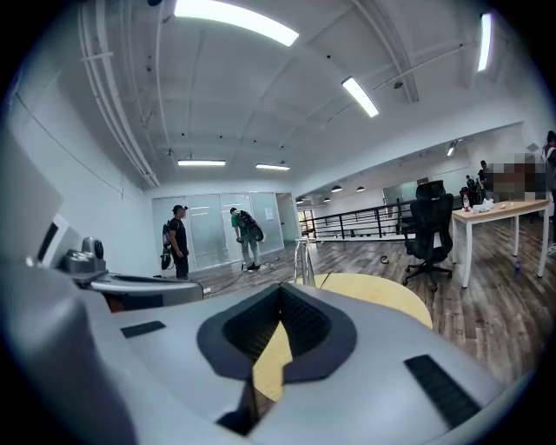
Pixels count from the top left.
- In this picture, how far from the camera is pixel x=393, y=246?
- 2.55 m
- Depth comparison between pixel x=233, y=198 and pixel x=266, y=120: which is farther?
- pixel x=233, y=198
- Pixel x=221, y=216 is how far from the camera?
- 4.25 m
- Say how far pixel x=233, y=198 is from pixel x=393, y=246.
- 5.02 m
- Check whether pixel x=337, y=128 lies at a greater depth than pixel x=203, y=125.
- yep
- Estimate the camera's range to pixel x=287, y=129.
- 3.58 m
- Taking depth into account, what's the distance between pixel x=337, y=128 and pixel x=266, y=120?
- 2.19 m
